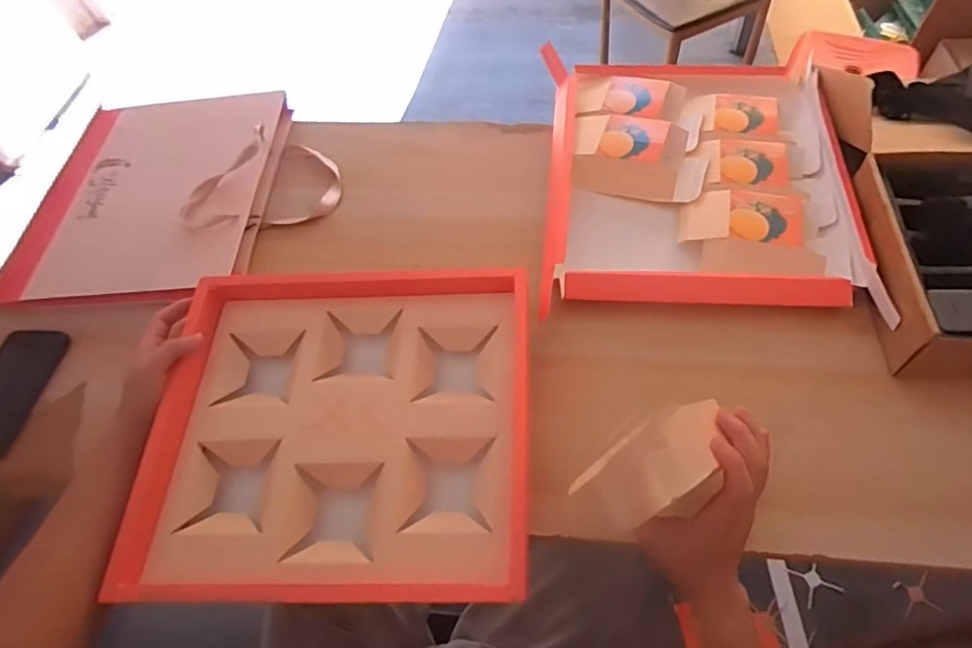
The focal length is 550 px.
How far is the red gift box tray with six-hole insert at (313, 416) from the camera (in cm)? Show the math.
Opposite edges: (129, 491), (529, 488)
Physical size ≈ 39.2 cm
Apparent size = sqrt((529 - 129)^2 + (491 - 488)^2) = 400 px
Depth = focal length * physical size / apparent size = 550 * 39.2 / 400 = 53.9 cm
